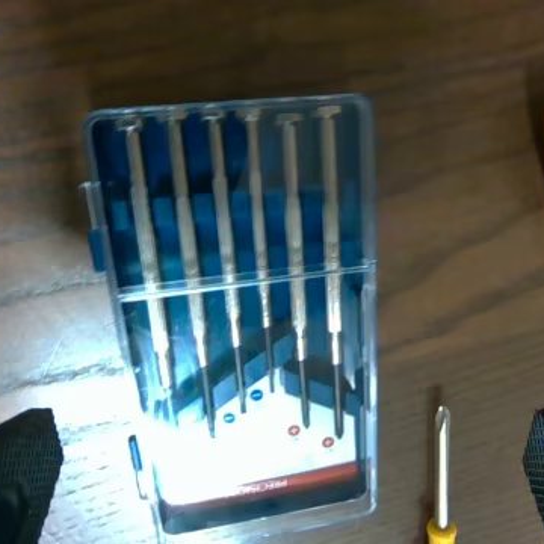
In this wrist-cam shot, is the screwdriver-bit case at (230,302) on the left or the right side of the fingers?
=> Left.
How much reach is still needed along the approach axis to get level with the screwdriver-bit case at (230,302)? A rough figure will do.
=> 5 cm.
